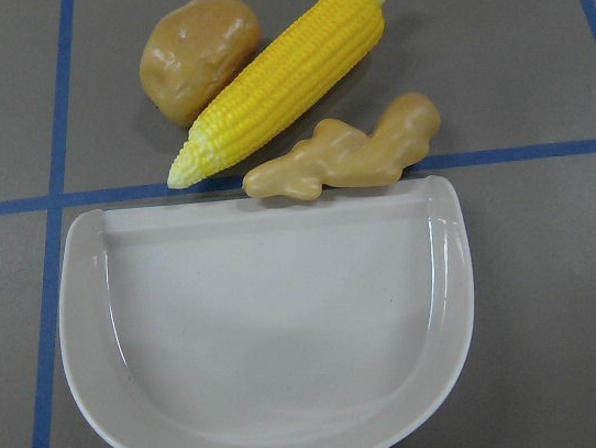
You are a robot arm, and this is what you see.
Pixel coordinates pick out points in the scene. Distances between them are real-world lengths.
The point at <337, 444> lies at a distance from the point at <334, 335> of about 0.061 meters.
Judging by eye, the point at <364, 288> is 0.313 meters from the camera.
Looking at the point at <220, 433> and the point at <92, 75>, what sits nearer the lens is the point at <220, 433>.
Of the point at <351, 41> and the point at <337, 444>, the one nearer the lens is the point at <337, 444>.
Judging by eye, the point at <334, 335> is 0.304 meters from the camera.
